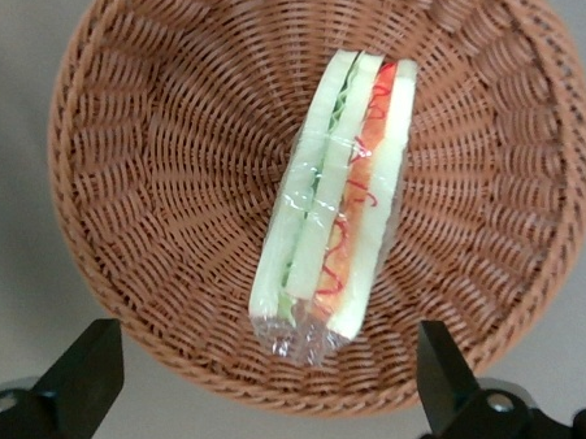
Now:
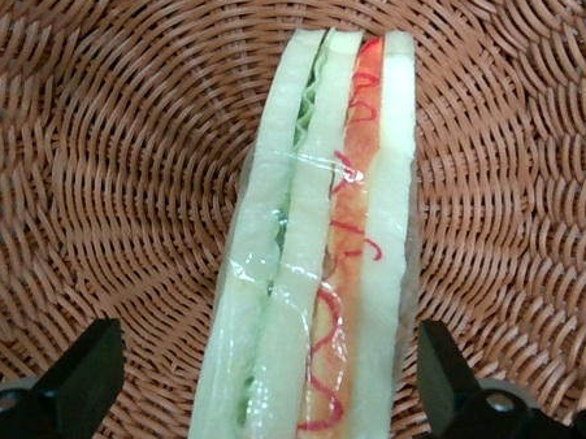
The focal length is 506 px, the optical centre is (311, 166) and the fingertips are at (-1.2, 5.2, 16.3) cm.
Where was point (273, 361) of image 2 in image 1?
[305, 253]
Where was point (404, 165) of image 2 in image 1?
[398, 150]
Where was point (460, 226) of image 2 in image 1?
[436, 201]
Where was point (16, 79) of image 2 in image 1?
[138, 60]
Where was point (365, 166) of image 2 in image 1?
[373, 148]
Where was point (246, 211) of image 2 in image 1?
[295, 166]
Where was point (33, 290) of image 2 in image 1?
[127, 209]
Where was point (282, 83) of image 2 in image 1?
[325, 86]
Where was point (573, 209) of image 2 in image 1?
[516, 198]
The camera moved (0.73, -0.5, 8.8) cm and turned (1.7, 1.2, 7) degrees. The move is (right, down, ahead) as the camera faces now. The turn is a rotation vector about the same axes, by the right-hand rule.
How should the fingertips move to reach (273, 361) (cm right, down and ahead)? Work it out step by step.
In image 1: (305, 253)
Lens distortion: small
Without the rotation = (305, 253) rotated by (-1.7, -1.2, -7) degrees = (306, 269)
Parallax in y = 269 − 361 = -92 px
Pixels from centre = 269 − 166 = 103 px
Depth = (focal length × move down − pixels from centre × move ahead) ÷ parallax = (506 × (-0.5) − 103 × 8.8) ÷ (-92) = (-253 − 906.4) ÷ (-92) = -1159.4 ÷ (-92) = 12.6 cm
Right of the camera = (x − centre x) × depth ÷ focal length = (273 − 311) × 12.6 ÷ 506 = -0.9 cm
Down from the camera = (y − centre y) × depth ÷ focal length = (361 − 166) × 12.6 ÷ 506 = 4.9 cm
From the fingertips = (right, down, depth) − fingertips = (-0.9, 4.9, 12.6) − (-1.2, 5.2, 16.3) = (0.3, -0.3, -3.7) cm
If I closed now, would that point be between the fingertips? maybe
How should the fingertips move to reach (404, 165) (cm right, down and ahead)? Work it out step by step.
In image 1: (398, 150)
Lens distortion: small
Without the rotation = (398, 150) rotated by (-1.7, -1.2, -7) degrees = (385, 155)
Parallax in x = 385 − 404 = -19 px
Pixels from centre = 385 − 311 = 74 px
Depth = (focal length × move right − pixels from centre × move ahead) ÷ parallax = (506 × 0.73 − 74 × 8.8) ÷ (-19) = (369.38 − 651.2) ÷ (-19) = -281.82 ÷ (-19) = 14.8 cm
Right of the camera = (x − centre x) × depth ÷ focal length = (404 − 311) × 14.8 ÷ 506 = 2.7 cm
Down from the camera = (y − centre y) × depth ÷ focal length = (165 − 166) × 14.8 ÷ 506 = 0.0 cm
From the fingertips = (right, down, depth) − fingertips = (2.7, 0.0, 14.8) − (-1.2, 5.2, 16.3) = (3.9, -5.2, -1.5) cm
If I closed now, would that point be between the fingertips? no
